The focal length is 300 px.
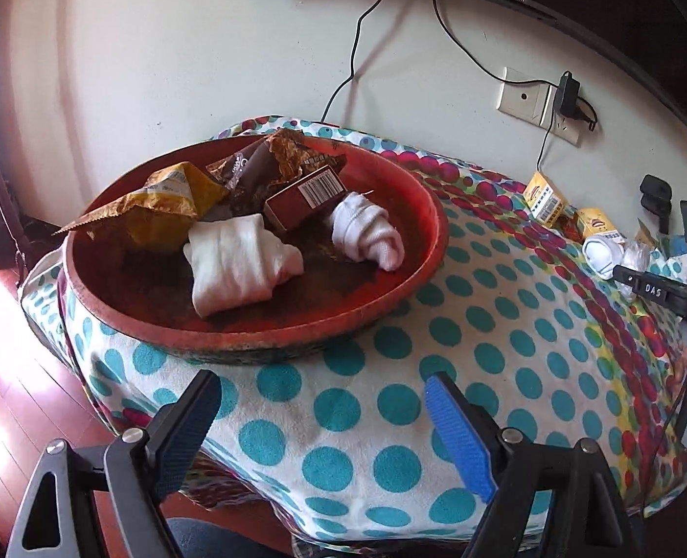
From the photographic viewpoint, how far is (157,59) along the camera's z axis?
0.464 meters

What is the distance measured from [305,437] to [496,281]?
0.665 ft

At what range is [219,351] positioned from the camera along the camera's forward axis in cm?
11.9

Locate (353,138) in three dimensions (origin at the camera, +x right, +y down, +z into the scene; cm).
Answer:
(1.8, -22.1, 43.7)

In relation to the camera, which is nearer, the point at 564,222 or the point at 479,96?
the point at 564,222

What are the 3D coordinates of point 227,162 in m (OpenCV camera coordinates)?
(-0.117, -0.121, 0.277)

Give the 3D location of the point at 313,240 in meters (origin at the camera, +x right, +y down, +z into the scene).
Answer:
(-0.024, -0.032, 0.248)

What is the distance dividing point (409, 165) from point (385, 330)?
30.3 cm

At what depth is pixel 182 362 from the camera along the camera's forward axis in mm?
149

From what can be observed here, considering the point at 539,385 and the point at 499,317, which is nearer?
the point at 539,385

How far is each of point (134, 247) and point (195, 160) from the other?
166mm

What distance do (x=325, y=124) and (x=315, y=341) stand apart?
0.451m

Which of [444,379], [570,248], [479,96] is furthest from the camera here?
[479,96]

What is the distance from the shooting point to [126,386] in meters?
0.156

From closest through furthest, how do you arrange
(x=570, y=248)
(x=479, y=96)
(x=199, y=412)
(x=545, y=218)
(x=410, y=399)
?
(x=199, y=412) → (x=410, y=399) → (x=570, y=248) → (x=545, y=218) → (x=479, y=96)

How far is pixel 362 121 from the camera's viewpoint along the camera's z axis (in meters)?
0.496

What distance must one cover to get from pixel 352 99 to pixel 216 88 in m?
0.295

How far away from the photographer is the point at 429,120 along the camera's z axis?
462 mm

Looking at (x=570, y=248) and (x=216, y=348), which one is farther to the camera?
(x=570, y=248)

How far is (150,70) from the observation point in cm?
48.3

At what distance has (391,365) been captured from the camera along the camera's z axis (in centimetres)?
16.8

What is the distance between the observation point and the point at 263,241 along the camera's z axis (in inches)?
6.73

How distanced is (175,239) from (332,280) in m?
0.118
